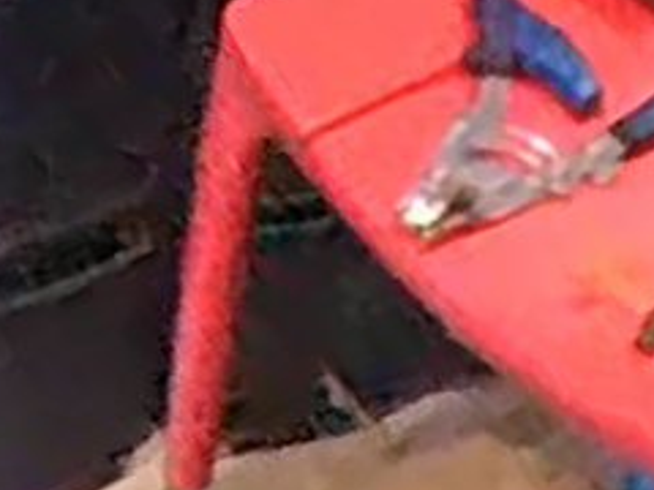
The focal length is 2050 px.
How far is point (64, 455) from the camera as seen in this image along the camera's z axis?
1.26 m

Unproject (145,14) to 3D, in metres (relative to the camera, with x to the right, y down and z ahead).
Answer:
(-0.097, -0.123, 1.099)

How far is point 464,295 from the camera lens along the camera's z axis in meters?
0.84

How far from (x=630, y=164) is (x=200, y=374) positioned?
0.29 m

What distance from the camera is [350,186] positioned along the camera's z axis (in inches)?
35.41

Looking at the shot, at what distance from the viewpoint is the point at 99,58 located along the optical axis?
110.0 cm

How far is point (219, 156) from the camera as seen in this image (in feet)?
3.08

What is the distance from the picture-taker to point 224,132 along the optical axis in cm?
91.9

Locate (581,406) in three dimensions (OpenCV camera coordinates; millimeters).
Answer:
(101, 65, 814)

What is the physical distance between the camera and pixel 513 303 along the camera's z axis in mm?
842

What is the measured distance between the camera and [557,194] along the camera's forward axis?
89.1 cm

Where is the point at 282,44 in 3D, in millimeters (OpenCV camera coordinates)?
(-20, -90, 915)

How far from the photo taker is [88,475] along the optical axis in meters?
1.28
